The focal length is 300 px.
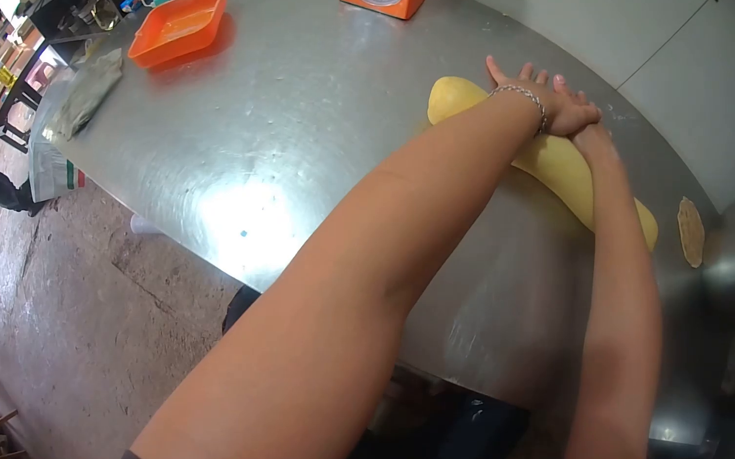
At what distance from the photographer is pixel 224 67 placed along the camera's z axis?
0.347 metres

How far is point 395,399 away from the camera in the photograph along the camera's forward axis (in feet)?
1.687

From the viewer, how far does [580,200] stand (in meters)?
0.295

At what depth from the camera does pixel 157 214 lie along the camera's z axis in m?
0.290

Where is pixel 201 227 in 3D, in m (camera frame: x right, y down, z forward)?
(-0.181, -0.005, 0.292)

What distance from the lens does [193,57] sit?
13.60 inches

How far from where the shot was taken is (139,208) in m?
0.290

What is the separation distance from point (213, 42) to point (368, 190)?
39.8cm

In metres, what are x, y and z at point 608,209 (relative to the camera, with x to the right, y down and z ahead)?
(0.267, -0.027, 0.255)

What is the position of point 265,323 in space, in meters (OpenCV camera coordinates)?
(-0.051, 0.046, 0.139)

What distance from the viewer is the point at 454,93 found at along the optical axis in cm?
28.9

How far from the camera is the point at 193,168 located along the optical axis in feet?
0.995

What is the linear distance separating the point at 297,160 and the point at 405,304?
0.681ft

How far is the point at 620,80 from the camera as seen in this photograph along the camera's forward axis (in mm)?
367
